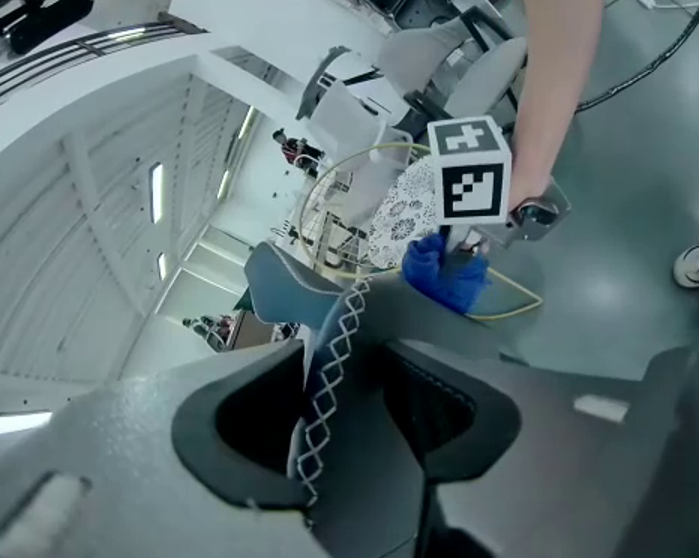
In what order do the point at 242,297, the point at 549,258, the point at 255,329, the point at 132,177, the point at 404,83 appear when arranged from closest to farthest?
the point at 549,258, the point at 404,83, the point at 132,177, the point at 255,329, the point at 242,297

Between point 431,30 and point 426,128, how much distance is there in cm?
101.1

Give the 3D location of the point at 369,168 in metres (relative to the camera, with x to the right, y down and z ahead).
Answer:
(0.122, -0.627, 1.187)

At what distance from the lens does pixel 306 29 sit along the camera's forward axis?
1.634 meters

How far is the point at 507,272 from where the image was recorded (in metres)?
0.782

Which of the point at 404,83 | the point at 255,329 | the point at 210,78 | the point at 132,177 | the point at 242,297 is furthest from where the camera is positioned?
the point at 242,297

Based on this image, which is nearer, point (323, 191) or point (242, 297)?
point (323, 191)

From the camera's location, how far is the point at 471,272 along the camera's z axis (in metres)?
0.287

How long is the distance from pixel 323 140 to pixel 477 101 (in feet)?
3.016

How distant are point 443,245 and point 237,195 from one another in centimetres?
655.2

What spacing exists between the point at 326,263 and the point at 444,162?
1.482 meters

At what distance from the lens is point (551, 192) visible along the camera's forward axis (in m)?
0.187

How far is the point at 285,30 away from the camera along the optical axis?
1650 mm

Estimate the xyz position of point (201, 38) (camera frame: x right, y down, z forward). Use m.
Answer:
(-1.762, -2.714, 1.385)

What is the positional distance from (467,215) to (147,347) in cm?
623.0

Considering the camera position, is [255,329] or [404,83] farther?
[255,329]

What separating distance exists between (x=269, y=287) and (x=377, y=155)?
68.6 centimetres

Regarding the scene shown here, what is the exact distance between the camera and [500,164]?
143mm

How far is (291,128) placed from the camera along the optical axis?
6.598 ft

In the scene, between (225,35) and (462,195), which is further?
(225,35)

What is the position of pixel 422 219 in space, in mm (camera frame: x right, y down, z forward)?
(210, -164, 614)

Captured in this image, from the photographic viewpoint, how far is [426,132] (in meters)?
1.610

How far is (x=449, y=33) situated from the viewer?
618mm
